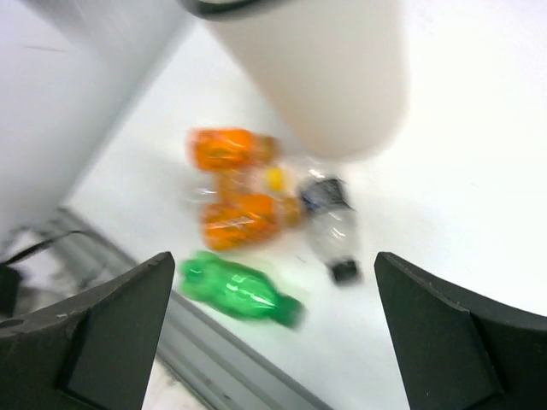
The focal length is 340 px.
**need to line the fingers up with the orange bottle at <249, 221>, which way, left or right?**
left

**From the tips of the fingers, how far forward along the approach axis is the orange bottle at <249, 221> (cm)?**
16.4cm

